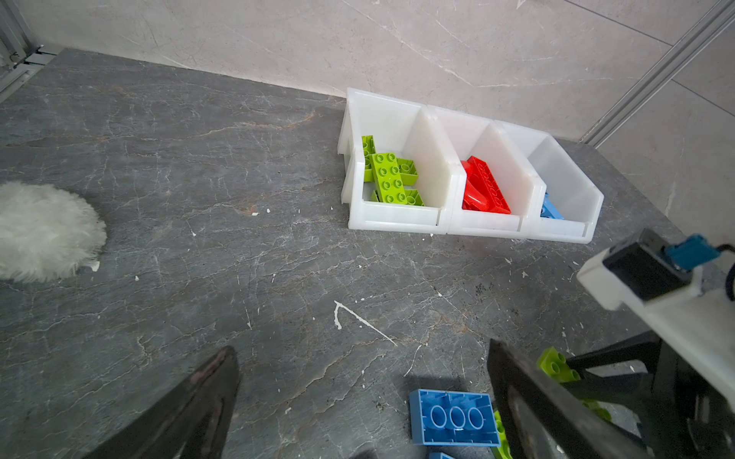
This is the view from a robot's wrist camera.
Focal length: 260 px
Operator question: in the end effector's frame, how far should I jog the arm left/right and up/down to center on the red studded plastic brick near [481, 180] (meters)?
Right by 0.165 m, down by 0.031 m.

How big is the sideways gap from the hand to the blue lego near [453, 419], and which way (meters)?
Right by 0.069 m.

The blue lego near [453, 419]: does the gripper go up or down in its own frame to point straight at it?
Down.

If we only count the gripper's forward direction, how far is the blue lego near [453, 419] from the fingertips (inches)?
Around 2.1 in.

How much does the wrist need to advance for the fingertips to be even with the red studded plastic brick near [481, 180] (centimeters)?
Around 28.3 cm.

